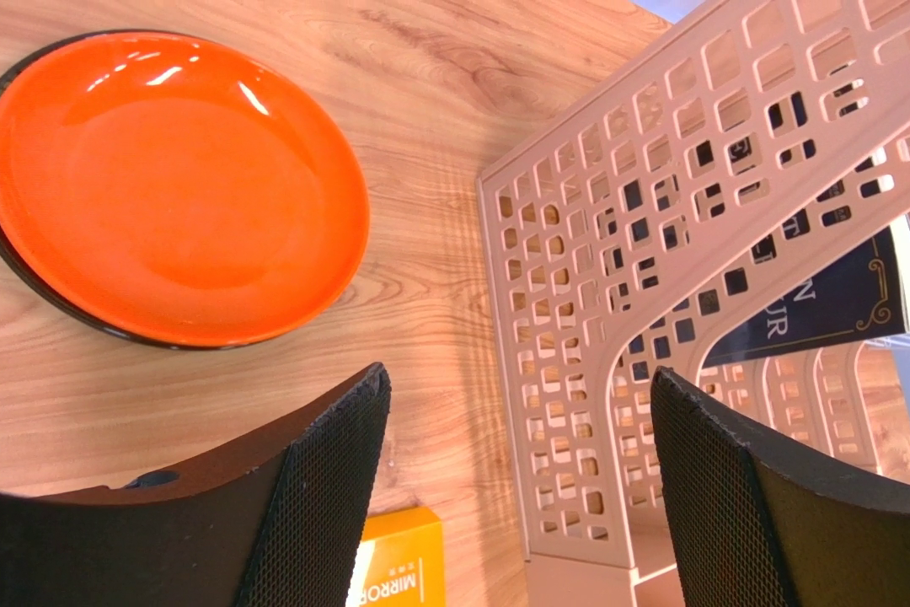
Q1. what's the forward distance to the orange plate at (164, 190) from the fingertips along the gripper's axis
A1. 11.9 cm

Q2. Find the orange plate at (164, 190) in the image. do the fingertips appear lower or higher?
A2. lower

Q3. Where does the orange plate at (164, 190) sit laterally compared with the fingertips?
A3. left by 16.4 cm

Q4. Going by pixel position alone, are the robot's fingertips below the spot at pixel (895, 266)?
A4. yes

